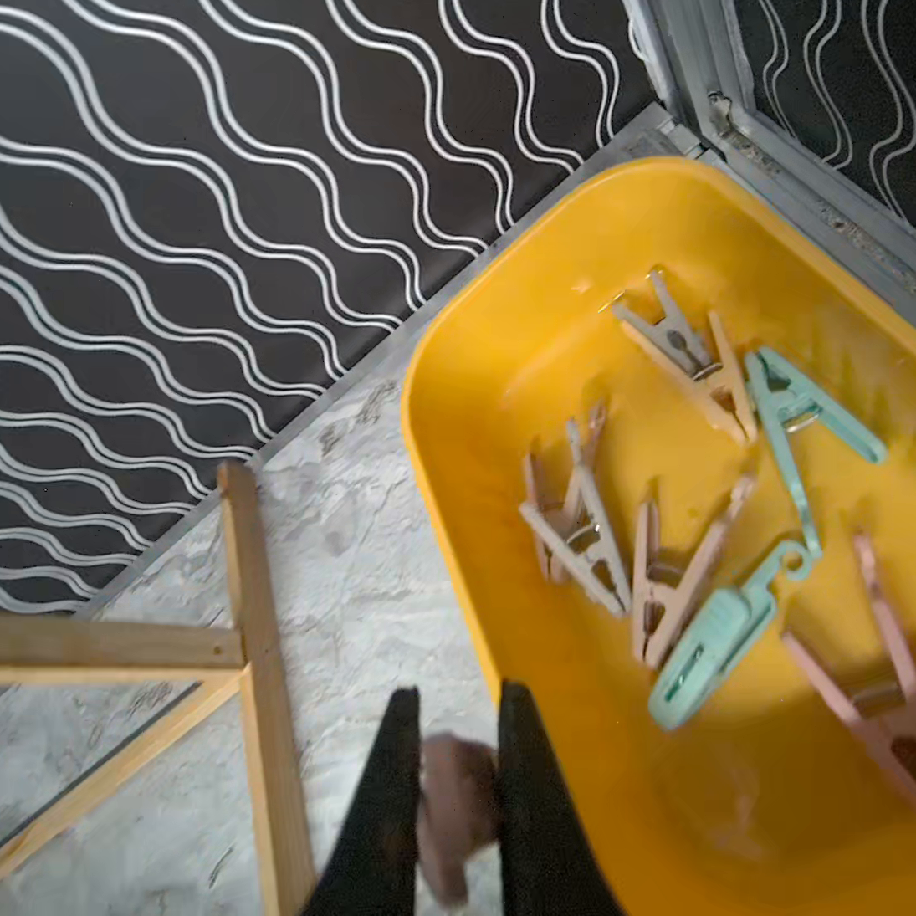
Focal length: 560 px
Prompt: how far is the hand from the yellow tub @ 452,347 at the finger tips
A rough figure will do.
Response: 8 inches

